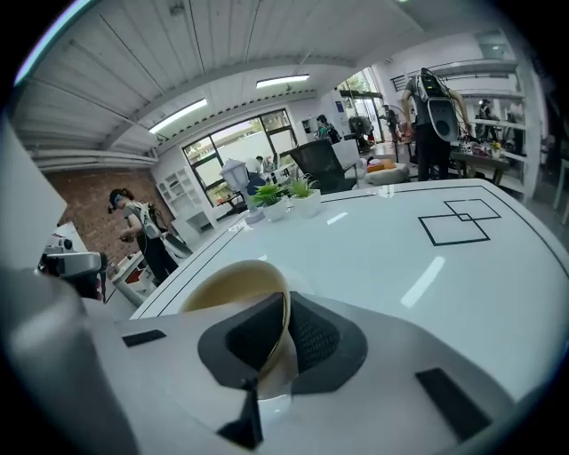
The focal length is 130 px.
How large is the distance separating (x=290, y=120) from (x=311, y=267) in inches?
196.90

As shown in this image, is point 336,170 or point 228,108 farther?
point 228,108

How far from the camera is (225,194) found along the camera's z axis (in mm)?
4138

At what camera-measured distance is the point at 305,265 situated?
0.18m

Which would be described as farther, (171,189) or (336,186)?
(171,189)

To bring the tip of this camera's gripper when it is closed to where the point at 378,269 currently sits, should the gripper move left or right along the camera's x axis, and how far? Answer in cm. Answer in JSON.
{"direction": "right", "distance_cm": 11.2}

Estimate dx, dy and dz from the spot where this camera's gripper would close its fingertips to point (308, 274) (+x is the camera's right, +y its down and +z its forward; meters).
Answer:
(0.037, 0.006, 0.058)

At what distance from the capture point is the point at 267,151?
403.7cm

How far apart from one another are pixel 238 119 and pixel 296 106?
6.209ft

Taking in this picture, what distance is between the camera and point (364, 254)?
156mm

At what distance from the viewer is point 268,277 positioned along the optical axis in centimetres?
13.0

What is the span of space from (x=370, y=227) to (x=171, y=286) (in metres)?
0.43

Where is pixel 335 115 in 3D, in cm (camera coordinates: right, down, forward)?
(182.6, -408.9, 385.8)

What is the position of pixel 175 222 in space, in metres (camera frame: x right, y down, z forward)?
(-3.055, -0.151, 3.157)

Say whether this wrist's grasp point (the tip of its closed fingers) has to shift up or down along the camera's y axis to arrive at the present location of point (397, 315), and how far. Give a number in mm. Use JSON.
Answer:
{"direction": "down", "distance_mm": 23}

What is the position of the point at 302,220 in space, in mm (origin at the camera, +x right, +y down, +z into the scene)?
(38, -15, 289)

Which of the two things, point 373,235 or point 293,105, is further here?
point 293,105

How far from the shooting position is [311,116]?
3495 millimetres

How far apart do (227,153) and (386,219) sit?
4650 millimetres

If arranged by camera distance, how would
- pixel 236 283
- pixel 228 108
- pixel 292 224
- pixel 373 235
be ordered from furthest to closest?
pixel 228 108
pixel 292 224
pixel 373 235
pixel 236 283

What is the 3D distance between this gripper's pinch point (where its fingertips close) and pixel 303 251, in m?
0.11

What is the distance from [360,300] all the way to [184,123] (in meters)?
4.55

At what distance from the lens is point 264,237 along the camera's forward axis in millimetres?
288

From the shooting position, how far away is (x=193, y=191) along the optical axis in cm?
330.4

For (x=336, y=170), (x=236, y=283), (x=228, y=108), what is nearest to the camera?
(x=236, y=283)

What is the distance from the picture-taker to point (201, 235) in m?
3.60

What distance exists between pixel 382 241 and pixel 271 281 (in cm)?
15.3
